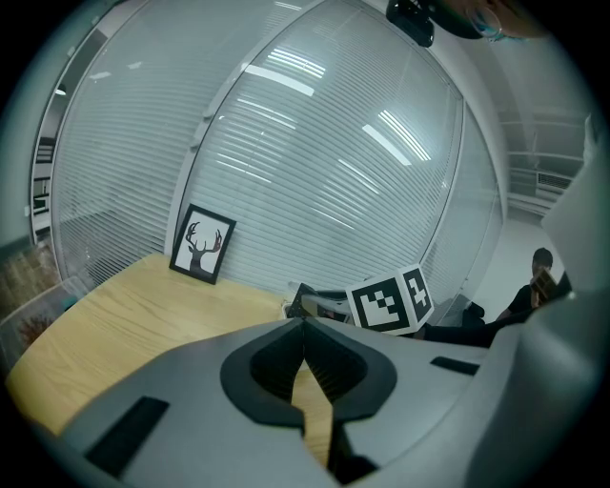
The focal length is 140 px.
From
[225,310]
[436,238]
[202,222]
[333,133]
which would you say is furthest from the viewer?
[436,238]

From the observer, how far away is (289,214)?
1.561 ft

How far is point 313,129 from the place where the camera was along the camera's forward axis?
401 millimetres

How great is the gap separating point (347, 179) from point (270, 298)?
506 mm

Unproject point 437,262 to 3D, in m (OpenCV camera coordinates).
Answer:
(0.882, 0.120, 0.757)

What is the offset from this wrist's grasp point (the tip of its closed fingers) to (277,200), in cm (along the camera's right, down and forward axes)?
(-9.9, -19.7, 34.3)

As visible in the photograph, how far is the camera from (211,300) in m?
0.33

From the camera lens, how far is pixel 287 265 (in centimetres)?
53.0

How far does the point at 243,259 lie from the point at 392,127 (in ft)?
2.61

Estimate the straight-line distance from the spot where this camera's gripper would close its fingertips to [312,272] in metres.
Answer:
0.46

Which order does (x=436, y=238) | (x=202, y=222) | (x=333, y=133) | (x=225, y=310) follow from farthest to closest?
1. (x=436, y=238)
2. (x=333, y=133)
3. (x=202, y=222)
4. (x=225, y=310)

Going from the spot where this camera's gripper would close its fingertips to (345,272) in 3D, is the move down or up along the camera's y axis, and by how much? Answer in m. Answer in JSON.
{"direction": "down", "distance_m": 0.066}

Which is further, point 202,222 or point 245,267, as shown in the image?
point 245,267

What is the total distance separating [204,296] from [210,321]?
86mm

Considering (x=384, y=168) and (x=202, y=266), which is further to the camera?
(x=384, y=168)

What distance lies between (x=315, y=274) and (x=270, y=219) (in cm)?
27.9

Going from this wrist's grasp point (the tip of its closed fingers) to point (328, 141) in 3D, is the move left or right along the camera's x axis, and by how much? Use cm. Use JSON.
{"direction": "right", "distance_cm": 6.9}

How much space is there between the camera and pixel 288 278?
549 millimetres

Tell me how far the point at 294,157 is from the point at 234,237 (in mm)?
328

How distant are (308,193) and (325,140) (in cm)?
19.3

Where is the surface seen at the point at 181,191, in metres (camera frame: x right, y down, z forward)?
(-0.372, -0.161, 0.338)

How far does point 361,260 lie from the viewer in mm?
604

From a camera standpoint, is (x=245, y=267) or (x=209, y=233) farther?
(x=245, y=267)

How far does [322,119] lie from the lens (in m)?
0.40

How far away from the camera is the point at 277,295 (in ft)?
1.70

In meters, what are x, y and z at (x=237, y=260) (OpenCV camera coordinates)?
(-0.239, 0.057, 0.478)

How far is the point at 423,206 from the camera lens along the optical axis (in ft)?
1.98
